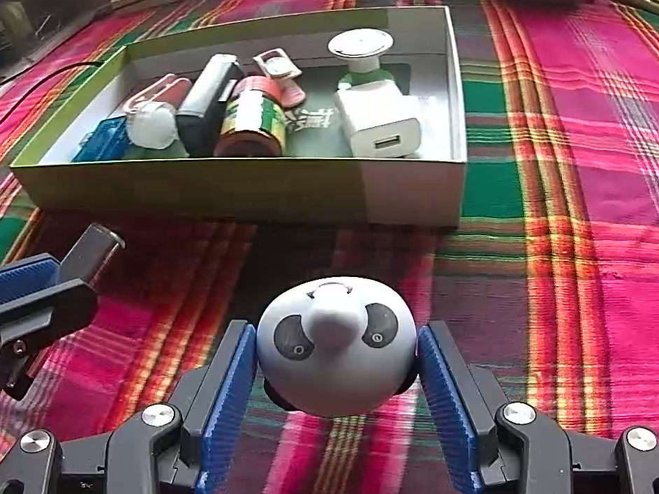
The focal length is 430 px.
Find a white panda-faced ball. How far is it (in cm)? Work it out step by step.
Location: (337, 340)
Edge pixels: (257, 347), (415, 347)
Span in pixels = 415 - 257 = 158 px
Real span ≈ 4.3 cm
Distance = focal length · real span / span in pixels = 430 · 4.3 / 158 = 11.7 cm
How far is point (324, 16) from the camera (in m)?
0.254
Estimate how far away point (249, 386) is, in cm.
10.6
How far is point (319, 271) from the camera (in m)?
0.167
